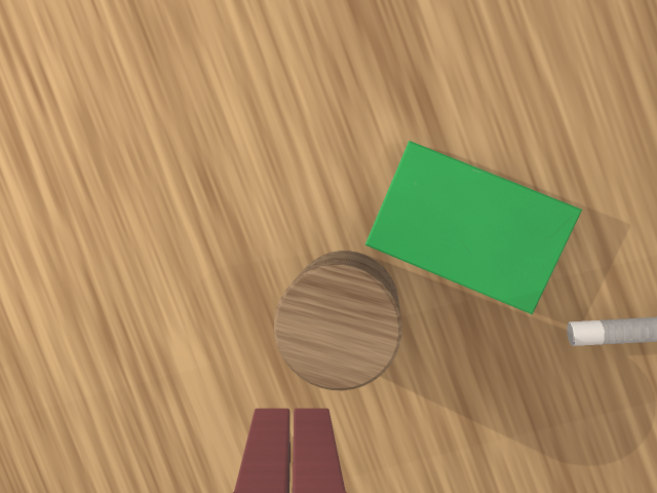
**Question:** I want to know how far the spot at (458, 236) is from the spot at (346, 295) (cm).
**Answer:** 6

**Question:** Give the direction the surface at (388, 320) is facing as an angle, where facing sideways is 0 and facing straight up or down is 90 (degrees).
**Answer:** 90

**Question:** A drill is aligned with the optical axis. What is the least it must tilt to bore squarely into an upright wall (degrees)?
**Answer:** 82

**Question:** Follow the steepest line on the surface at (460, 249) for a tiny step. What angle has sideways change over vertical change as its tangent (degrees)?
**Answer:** 90

